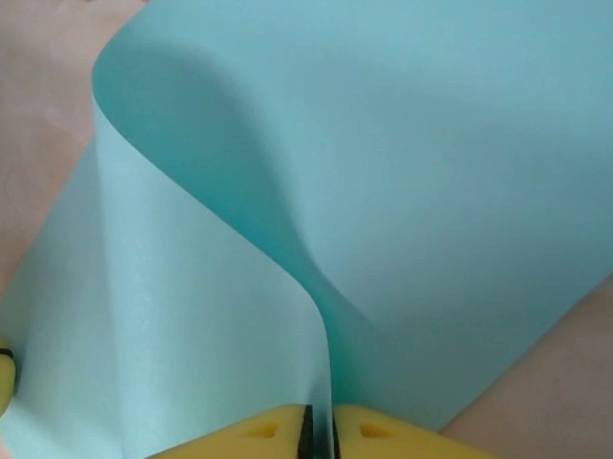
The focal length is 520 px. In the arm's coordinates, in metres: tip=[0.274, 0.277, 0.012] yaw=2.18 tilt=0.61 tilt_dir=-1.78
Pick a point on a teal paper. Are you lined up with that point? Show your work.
Teal paper: at (390, 131)
Where the gripper would land, going straight down: (327, 423)
Error right in the image ≈ 0.013 m
Error up in the image ≈ 0.053 m
Image right, in the arm's axes = (cos(yaw), sin(yaw)) = (cos(2.18), sin(2.18)) = (-0.572, 0.820)
Image up, in the arm's axes = (-sin(yaw), cos(yaw)) = (-0.820, -0.572)
Move = error right × image right + error up × image up = 0.013 × (-0.572, 0.820) + 0.053 × (-0.820, -0.572) = (-0.051, -0.020) m
Target = tip + move = (0.274, 0.277) + (-0.051, -0.020) = (0.223, 0.257) m
Length of the move = √((-0.051)² + (-0.020)²) = 0.055 m
Lined up (within 0.02 m)? 0.055 ≥ 0.02, so no
